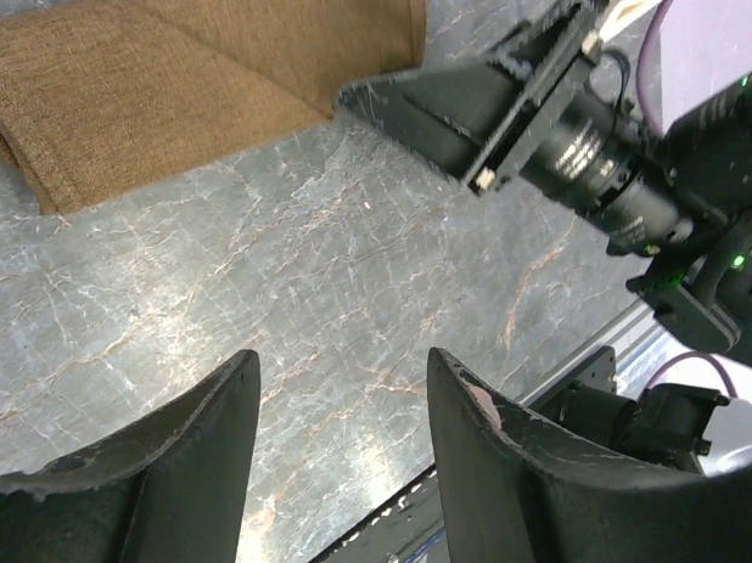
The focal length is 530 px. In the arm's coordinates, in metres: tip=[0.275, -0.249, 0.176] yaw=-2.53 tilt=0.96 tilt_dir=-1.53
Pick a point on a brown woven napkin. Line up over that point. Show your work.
Brown woven napkin: pixel (108, 91)
Spot straight below the gripper: (154, 300)
Gap right in the image ≈ -0.024 m
Gap up in the image ≈ 0.100 m
Image right, in the arm's axes = (cos(yaw), sin(yaw)) = (cos(-2.53), sin(-2.53)) = (-0.819, -0.574)
Image up, in the arm's axes = (-sin(yaw), cos(yaw)) = (0.574, -0.819)
Move = gap right × image right + gap up × image up = -0.024 × (-0.819, -0.574) + 0.100 × (0.574, -0.819) = (0.077, -0.068) m
New position = tip + move = (0.275, -0.249) + (0.077, -0.068) = (0.352, -0.317) m
Length of the move = √(0.077² + (-0.068)²) = 0.103 m
Already lined up (within 0.02 m)? 0.103 ≥ 0.02, so no
